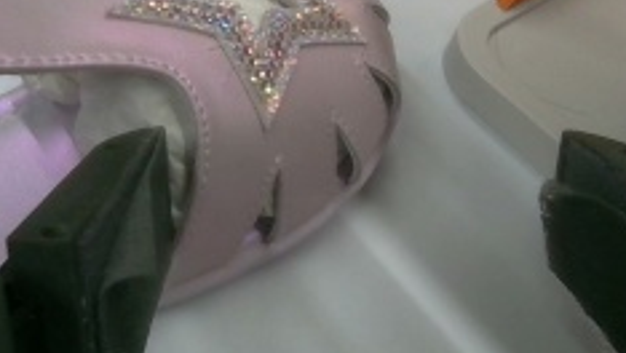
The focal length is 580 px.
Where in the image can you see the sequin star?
[242,6]

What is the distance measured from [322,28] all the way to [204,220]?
0.050 meters

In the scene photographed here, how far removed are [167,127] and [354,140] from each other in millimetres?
50

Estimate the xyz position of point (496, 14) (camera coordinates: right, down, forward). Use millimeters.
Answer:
(57, -50, 177)

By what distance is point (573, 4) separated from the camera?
190mm

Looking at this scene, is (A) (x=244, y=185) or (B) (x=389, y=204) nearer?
(A) (x=244, y=185)

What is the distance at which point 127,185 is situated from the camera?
0.074 metres

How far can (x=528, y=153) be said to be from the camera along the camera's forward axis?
0.161m

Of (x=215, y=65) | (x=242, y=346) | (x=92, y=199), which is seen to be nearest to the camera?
(x=92, y=199)

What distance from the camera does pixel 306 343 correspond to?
0.416ft

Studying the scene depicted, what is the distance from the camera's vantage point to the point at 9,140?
0.141 m

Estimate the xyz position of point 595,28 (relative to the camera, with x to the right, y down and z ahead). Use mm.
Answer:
(92, -48, 186)

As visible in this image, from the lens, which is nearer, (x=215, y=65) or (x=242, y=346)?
(x=215, y=65)

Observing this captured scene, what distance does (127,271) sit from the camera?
0.074m

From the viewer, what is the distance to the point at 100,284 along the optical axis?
68 millimetres

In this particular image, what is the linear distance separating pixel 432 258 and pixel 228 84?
0.071 m

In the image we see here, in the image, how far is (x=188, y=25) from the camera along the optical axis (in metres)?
0.100

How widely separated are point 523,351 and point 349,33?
0.269 feet
